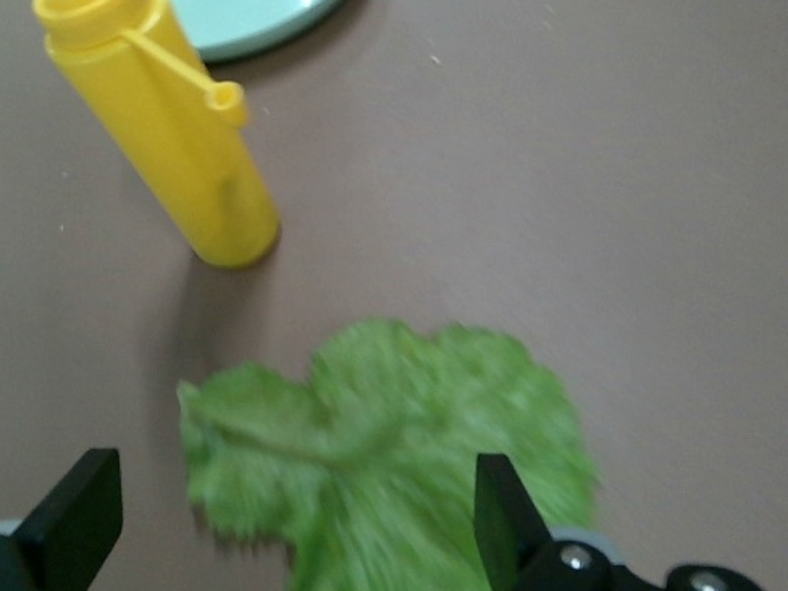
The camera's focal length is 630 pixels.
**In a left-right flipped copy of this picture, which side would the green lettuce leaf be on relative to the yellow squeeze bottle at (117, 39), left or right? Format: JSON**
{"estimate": "left"}

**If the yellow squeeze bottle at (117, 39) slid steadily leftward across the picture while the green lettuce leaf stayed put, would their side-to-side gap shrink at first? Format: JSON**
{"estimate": "no"}

